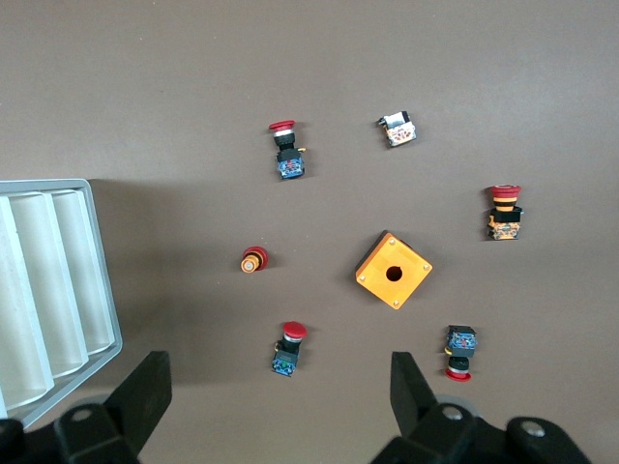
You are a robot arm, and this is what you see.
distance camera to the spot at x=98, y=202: 22.8 inches
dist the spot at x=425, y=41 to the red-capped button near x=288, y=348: 19.0 inches
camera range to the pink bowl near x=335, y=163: no pink bowl visible
